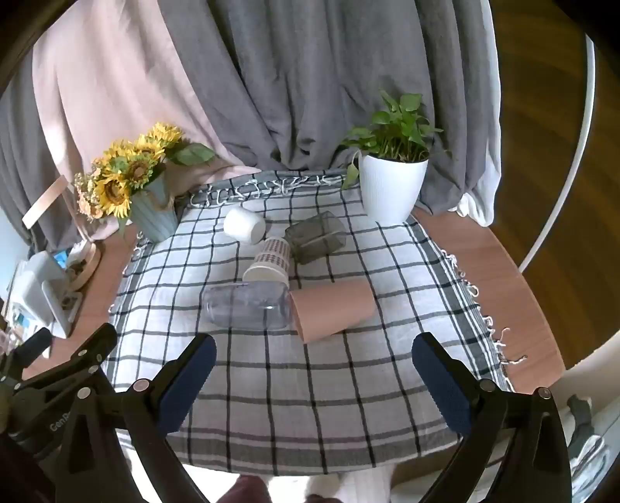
If I'm looking through this camera, how far away is the checked cloth at (271, 387)?
The checked cloth at (271, 387) sits about 0.288 meters away.
At what distance from the camera does pixel (441, 363) appear?
Its depth is about 0.073 meters.
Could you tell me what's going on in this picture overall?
Several cups and containers lie grouped in the middle of a table covered with a fringed black-and-white checked cloth. Sunflowers in a vase stand on the left and a leafy green plant in a white pot on the right, with grey and pink drapes behind. Dark gripper fingers reach in from the bottom of the view.
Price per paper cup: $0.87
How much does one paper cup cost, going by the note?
$0.87
Find the difference in distance from the camera, the sunflower vase at (153, 215) versus the brown paper cup at (333, 312).
0.154 meters.
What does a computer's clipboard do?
It temporarily holds things you copy or cut so you can paste them elsewhere.
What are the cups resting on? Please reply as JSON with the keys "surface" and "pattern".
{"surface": "cloth-covered table", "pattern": "black and white checks"}
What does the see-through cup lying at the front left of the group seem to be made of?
Clear plastic
